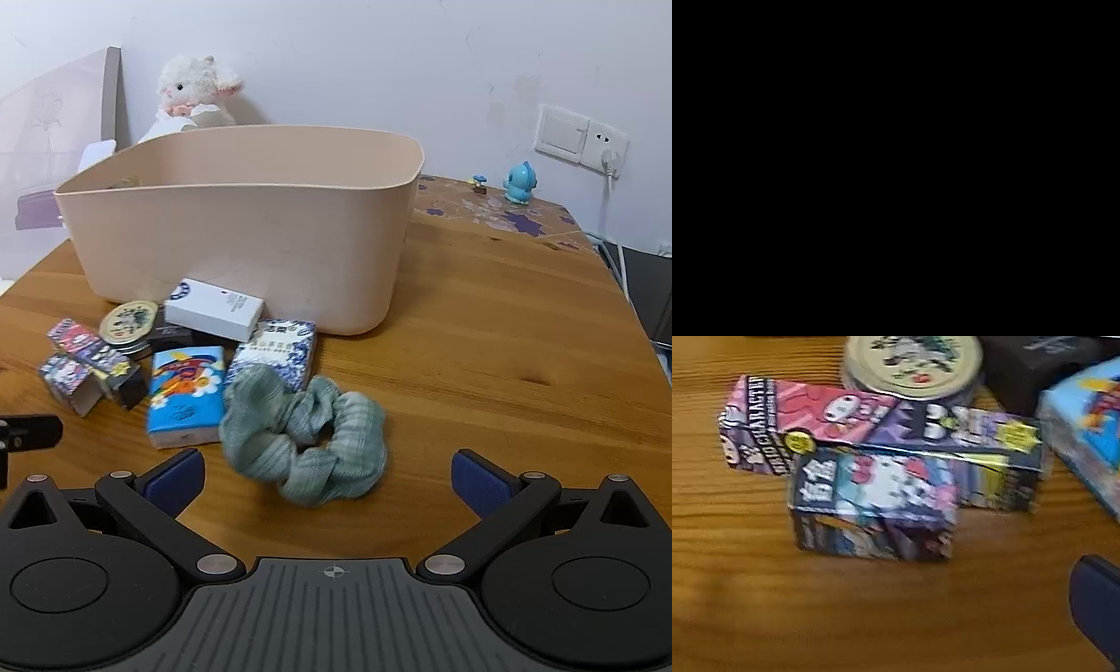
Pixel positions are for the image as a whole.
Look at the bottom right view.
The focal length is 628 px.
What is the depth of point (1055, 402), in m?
0.22
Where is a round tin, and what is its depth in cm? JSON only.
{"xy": [912, 352], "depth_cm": 23.9}
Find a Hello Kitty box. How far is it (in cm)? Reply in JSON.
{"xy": [873, 502], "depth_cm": 18.8}
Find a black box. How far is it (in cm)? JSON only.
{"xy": [1034, 355], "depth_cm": 22.2}
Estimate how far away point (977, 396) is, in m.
0.25
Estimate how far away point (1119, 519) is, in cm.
20.6
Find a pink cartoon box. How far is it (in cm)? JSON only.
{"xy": [809, 420], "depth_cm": 21.2}
